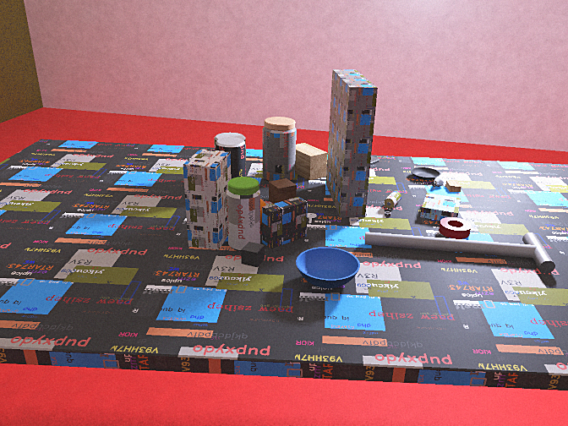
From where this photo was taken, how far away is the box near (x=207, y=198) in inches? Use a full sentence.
The distance between the lens and the box near (x=207, y=198) is 35.9 inches.

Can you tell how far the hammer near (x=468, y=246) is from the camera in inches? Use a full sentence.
From the viewpoint of this photo, the hammer near (x=468, y=246) is 37.1 inches away.

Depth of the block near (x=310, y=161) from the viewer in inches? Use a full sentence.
The camera sees the block near (x=310, y=161) at a depth of 49.5 inches.

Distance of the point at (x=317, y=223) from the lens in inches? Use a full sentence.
The distance between the lens and the point at (x=317, y=223) is 41.8 inches.

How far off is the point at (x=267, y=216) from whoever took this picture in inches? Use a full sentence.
The point at (x=267, y=216) lies at roughly 37.1 inches from the camera.

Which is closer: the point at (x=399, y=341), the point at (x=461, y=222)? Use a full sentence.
Between the point at (x=399, y=341) and the point at (x=461, y=222), the one more in the foreground is the point at (x=399, y=341).

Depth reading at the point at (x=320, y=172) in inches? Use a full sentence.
From where the picture was taken, the point at (x=320, y=172) is about 50.8 inches away.

